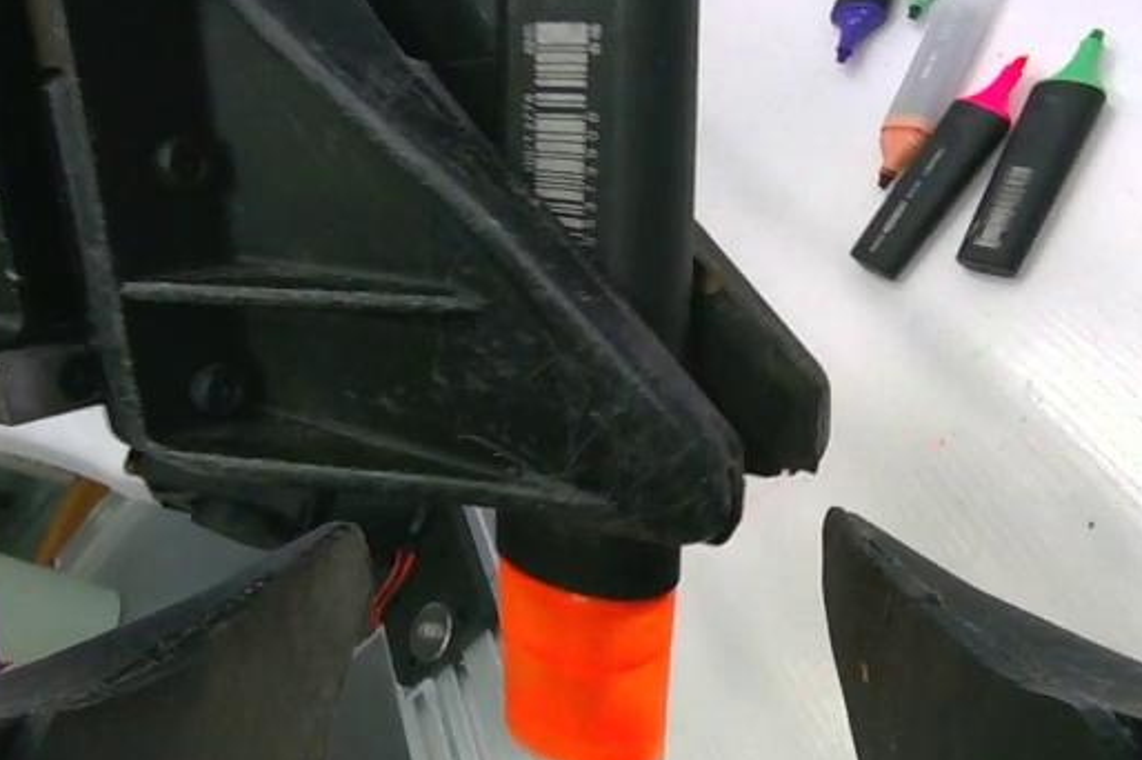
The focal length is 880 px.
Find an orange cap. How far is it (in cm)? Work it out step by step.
Position in the image: (585, 658)
Edges: (504, 667), (668, 678)
Size in pixels = √((668 − 504)² + (678 − 667)²) = 164 px
Real size ≈ 2.3 cm
Depth = focal length × real size ÷ size in pixels = 880 × 2.3 ÷ 164 = 12.3 cm
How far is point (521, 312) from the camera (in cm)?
9.8
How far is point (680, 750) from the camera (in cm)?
34.0
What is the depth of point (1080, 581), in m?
0.269
